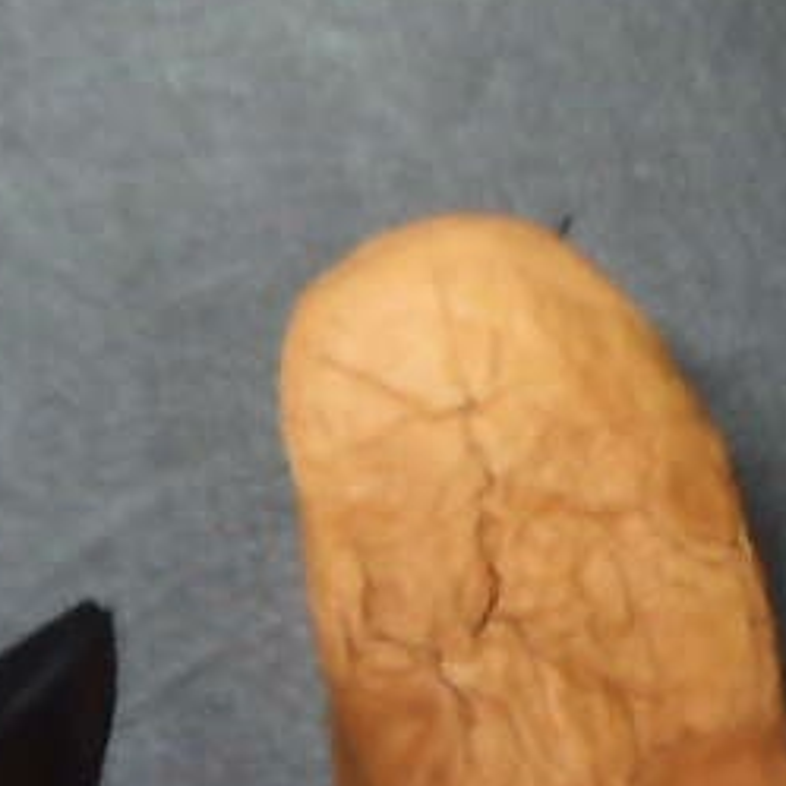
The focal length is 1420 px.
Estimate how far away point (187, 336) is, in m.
0.20
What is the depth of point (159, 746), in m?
0.18
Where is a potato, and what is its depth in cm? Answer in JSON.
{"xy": [528, 623], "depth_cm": 14.4}
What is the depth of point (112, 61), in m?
0.21
